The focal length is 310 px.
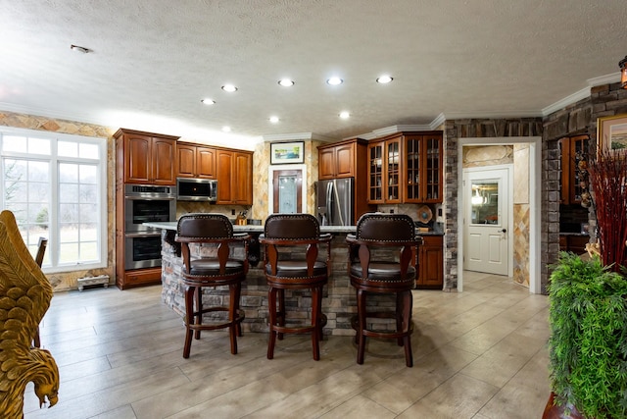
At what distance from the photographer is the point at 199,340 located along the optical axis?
9.54ft

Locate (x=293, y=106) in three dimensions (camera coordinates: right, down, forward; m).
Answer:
(-0.29, -1.47, 4.38)

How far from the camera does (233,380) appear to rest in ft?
7.27

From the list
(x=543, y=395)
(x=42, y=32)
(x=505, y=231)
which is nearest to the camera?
(x=543, y=395)

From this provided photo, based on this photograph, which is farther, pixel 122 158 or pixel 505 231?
pixel 505 231

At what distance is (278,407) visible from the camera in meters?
1.90

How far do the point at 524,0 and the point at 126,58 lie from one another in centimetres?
333

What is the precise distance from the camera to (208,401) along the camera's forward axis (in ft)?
6.44

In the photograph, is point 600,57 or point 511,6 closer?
point 511,6

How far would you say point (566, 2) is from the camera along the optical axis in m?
2.11

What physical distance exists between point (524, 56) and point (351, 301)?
2843 millimetres

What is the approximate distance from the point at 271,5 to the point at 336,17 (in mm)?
482

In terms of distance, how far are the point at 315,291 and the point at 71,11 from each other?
109 inches

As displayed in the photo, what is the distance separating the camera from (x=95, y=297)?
171 inches

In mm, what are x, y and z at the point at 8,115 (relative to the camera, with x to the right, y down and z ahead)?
(-4282, -1320, 4293)

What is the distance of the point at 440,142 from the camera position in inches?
193

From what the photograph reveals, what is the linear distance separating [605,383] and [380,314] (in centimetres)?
167

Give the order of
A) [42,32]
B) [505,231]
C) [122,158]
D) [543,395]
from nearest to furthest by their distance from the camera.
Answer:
[543,395]
[42,32]
[122,158]
[505,231]

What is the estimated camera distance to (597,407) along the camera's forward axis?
122cm

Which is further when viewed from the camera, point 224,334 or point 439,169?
point 439,169

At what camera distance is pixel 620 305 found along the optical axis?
45.7 inches

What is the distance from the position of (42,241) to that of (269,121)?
11.5 feet

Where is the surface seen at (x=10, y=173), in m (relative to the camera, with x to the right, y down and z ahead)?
(-4.32, -0.52, 4.36)
